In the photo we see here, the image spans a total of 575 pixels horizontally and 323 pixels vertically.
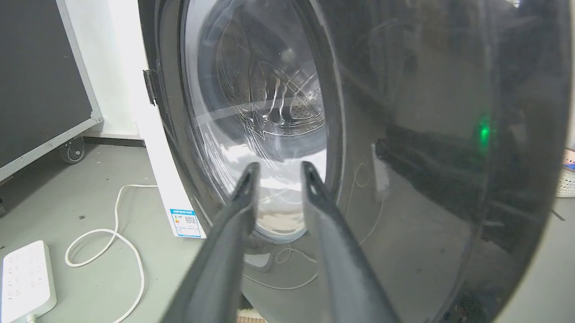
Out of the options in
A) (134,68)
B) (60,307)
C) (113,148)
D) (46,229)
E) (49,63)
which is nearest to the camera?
(134,68)

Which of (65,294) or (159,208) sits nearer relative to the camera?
(65,294)

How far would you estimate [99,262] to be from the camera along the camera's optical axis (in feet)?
1.923

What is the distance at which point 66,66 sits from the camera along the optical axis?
0.855 m

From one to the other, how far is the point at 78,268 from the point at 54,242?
16.5 cm

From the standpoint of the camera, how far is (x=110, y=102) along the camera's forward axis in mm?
1011

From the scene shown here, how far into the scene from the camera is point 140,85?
15.94 inches

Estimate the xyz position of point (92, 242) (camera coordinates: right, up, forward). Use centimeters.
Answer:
(-58.5, -26.2, 63.7)

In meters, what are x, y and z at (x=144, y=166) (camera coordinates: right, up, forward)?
(-0.641, -0.046, 0.985)

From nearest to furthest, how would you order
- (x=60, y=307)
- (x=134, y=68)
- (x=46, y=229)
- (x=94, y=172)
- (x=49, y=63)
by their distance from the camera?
(x=134, y=68) → (x=60, y=307) → (x=46, y=229) → (x=49, y=63) → (x=94, y=172)

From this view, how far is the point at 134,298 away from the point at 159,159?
0.346 metres

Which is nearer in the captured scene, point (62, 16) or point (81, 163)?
point (62, 16)

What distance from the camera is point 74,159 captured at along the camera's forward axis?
3.217 ft

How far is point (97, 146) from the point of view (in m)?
1.130

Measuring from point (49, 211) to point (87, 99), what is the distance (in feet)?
1.711

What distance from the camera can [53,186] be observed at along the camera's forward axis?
0.851m

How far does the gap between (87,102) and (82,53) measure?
0.215 meters

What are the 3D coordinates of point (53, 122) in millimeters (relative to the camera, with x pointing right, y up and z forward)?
(-926, 138, 827)

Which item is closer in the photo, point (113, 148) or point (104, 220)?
point (104, 220)

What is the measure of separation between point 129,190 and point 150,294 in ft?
1.542

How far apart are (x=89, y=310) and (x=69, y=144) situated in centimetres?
81.2

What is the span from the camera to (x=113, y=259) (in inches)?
23.54

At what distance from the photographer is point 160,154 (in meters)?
0.488
